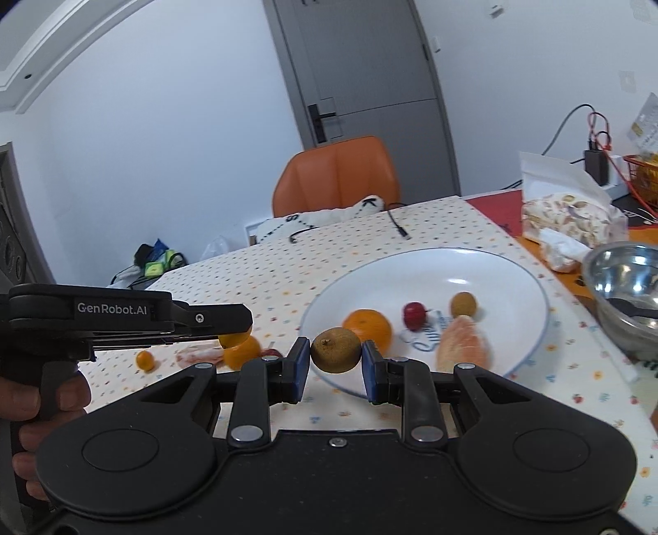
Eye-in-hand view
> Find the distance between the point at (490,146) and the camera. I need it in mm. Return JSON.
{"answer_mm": 1234}
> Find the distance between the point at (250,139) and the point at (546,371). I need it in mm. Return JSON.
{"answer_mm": 1867}
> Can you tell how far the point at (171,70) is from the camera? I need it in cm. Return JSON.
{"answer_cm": 144.0}
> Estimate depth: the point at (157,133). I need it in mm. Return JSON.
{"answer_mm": 1614}
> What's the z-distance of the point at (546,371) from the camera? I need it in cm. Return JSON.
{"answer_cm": 18.2}
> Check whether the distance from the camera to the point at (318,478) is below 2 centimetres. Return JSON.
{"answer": false}
